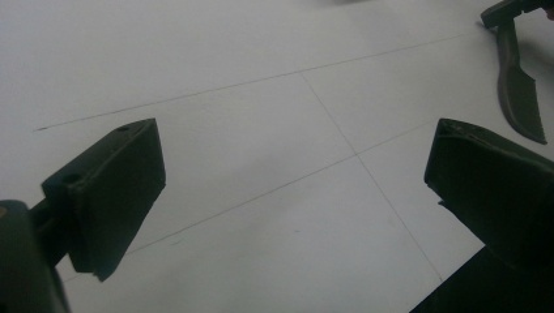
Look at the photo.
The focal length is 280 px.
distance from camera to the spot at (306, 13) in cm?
30.7
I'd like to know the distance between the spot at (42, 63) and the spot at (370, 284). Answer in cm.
26.3
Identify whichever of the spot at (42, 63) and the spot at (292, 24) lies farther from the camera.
spot at (292, 24)
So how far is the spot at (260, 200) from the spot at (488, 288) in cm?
17.3
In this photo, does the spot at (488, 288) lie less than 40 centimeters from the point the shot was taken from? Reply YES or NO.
YES
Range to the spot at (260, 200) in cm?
18.7
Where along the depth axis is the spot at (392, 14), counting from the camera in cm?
35.5
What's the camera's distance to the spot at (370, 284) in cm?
17.9
